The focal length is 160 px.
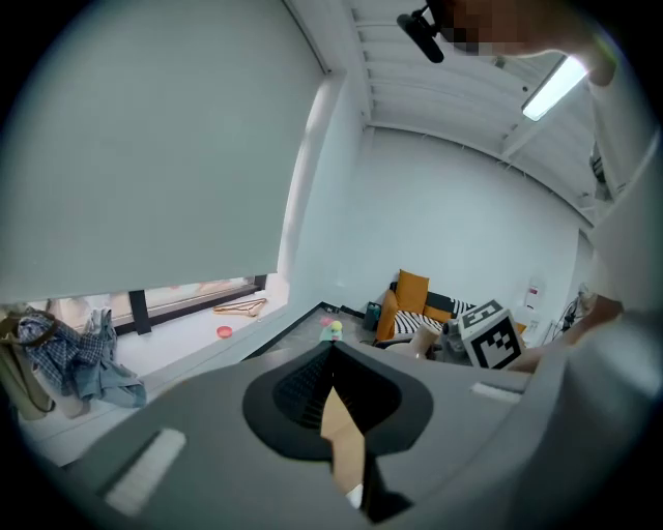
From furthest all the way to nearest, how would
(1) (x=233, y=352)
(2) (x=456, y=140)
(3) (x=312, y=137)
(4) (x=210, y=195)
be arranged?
(2) (x=456, y=140)
(3) (x=312, y=137)
(1) (x=233, y=352)
(4) (x=210, y=195)

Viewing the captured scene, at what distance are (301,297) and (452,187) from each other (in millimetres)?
2333

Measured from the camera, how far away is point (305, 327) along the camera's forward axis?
164.1cm

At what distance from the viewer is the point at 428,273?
1851 mm

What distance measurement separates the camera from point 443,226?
1.746 metres

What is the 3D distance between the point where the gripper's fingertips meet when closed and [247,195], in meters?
0.951

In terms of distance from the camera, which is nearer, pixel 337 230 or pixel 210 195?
pixel 210 195

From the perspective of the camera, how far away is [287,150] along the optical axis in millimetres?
949

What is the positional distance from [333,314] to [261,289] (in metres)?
1.145

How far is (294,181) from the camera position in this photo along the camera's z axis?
44.10 inches

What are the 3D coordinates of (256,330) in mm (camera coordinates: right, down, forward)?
(-503, 449, 939)

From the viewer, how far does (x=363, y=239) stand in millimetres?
2058

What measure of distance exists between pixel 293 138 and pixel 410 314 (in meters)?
2.018

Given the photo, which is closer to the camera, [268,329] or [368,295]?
[268,329]

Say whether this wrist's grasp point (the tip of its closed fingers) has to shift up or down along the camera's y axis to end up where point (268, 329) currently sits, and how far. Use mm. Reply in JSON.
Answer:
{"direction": "down", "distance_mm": 452}

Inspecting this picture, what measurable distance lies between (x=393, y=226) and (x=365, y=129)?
60.14 inches

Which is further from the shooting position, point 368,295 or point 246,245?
point 368,295

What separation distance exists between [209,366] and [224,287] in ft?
2.064

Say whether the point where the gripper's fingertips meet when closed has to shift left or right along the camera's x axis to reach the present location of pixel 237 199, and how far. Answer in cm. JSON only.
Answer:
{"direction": "left", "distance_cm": 52.1}

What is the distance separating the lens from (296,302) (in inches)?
55.73

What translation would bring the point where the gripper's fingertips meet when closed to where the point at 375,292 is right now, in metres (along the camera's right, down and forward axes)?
(0.589, 0.339, 1.960)

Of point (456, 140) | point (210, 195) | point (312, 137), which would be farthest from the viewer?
point (456, 140)

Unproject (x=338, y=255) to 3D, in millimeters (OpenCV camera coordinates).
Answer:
(90, -120, 2174)

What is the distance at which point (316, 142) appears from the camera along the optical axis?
104.6 centimetres

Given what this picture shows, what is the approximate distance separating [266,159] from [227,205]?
1.278 ft

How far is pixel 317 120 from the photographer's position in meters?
1.024

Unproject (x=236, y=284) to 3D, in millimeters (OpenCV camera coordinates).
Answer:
(-808, 174, 1206)
